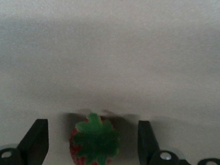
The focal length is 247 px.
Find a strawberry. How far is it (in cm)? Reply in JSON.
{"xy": [93, 143], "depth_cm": 14.9}
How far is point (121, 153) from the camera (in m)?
0.16
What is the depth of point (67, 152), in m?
0.17
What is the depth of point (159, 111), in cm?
15.7
